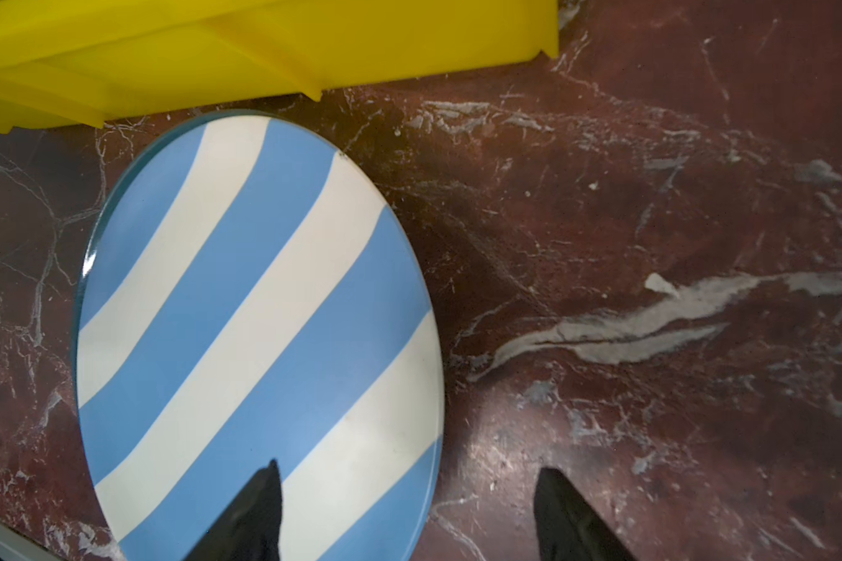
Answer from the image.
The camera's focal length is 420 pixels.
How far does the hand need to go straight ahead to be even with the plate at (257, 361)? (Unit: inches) 3.1 in.
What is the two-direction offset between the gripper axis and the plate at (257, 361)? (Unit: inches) Left by 2.4 in, then down by 1.3 in.
